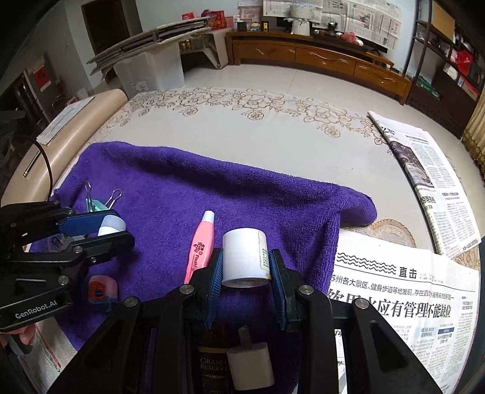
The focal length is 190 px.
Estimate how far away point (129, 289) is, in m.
0.13
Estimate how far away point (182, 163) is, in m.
0.16
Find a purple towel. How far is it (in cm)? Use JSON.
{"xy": [169, 186], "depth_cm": 18.1}
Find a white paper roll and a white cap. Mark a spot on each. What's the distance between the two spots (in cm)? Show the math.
White paper roll: at (245, 248), depth ≈ 10.6 cm
White cap: at (209, 215), depth ≈ 15.1 cm
Offset in the image plane ≈ 3.4 cm
Depth offset = 15.1 - 10.6 = 4.5 cm
Straight-line distance = √(offset in the image plane² + depth offset²) = √(3.4² + 4.5²) = 5.6 cm
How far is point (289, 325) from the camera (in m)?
0.07
